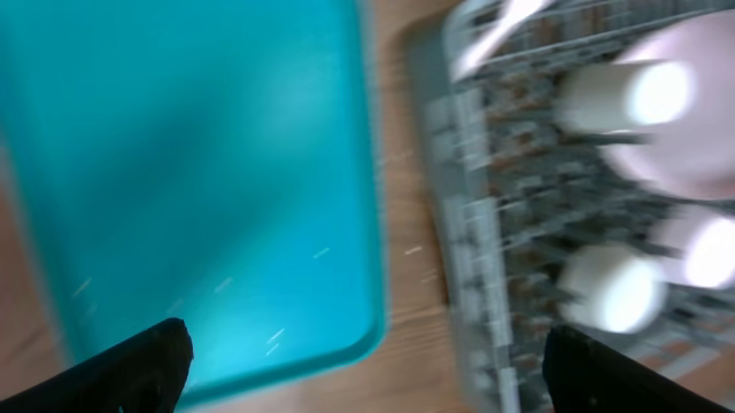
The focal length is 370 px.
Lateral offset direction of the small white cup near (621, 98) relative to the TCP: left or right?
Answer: The answer is right.
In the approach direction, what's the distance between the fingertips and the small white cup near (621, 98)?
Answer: I'd say 28.9 centimeters.
